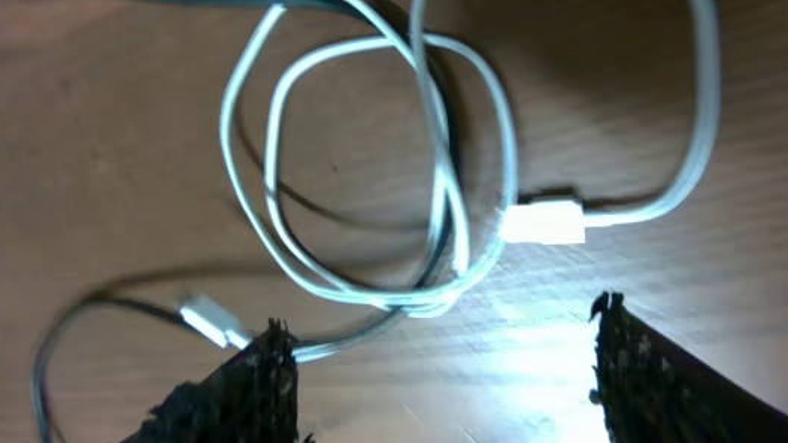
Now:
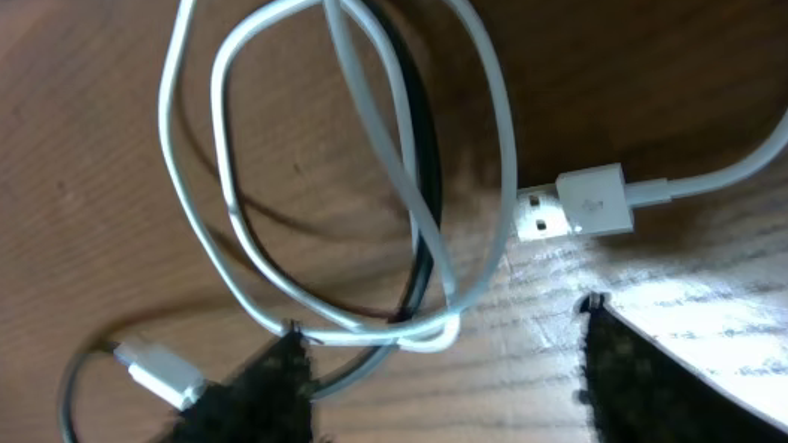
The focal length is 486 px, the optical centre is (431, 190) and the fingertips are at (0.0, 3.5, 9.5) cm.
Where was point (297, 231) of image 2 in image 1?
[323, 217]
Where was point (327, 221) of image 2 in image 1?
[351, 211]
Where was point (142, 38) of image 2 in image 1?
[214, 47]
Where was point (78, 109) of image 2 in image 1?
[132, 93]
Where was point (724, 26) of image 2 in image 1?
[650, 120]
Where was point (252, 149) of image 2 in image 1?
[296, 149]
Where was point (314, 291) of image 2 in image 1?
[330, 267]
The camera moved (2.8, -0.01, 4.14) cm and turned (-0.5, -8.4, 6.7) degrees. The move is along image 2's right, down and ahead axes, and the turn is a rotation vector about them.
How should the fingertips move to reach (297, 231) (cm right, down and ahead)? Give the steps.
Same point in image 1: (323, 217)
Lens distortion: small
Without the rotation = (323, 217) rotated by (0.5, 8.4, -6.7) degrees = (399, 220)
Shift in x = 399 - 297 = 102 px
Pixels from centre = 399 - 431 = -32 px
Depth = (focal length * move right - pixels from centre * move ahead) / shift = (486 * 2.8 - (-32) * 4.14) / 102 = (1360.8 - (-132.48)) / 102 = 1493.28 / 102 = 14.6 cm
Right of the camera = (x - centre x) * depth / focal length = (297 - 431) * 14.6 / 486 = -4.0 cm
Down from the camera = (y - centre y) * depth / focal length = (231 - 190) * 14.6 / 486 = 1.2 cm
From the fingertips = (right, down, depth) - fingertips = (-4.0, 1.2, 14.6) - (0.0, 3.5, 9.5) = (-4.0, -2.3, 5.1) cm
Would the fingertips close on that exact spot? no
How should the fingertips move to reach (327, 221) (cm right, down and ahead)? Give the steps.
Same point in image 1: (351, 211)
Lens distortion: small
Without the rotation = (351, 211) rotated by (0.5, 8.4, -6.7) degrees = (426, 211)
Shift in x = 426 - 327 = 99 px
Pixels from centre = 426 - 431 = -5 px
Depth = (focal length * move right - pixels from centre * move ahead) / shift = (486 * 2.8 - (-5) * 4.14) / 99 = (1360.8 - (-20.7)) / 99 = 1381.5 / 99 = 14.0 cm
Right of the camera = (x - centre x) * depth / focal length = (327 - 431) * 14.0 / 486 = -3.0 cm
Down from the camera = (y - centre y) * depth / focal length = (221 - 190) * 14.0 / 486 = 0.9 cm
From the fingertips = (right, down, depth) - fingertips = (-3.0, 0.9, 14.0) - (0.0, 3.5, 9.5) = (-3.0, -2.6, 4.5) cm
Would the fingertips close on that exact spot? no
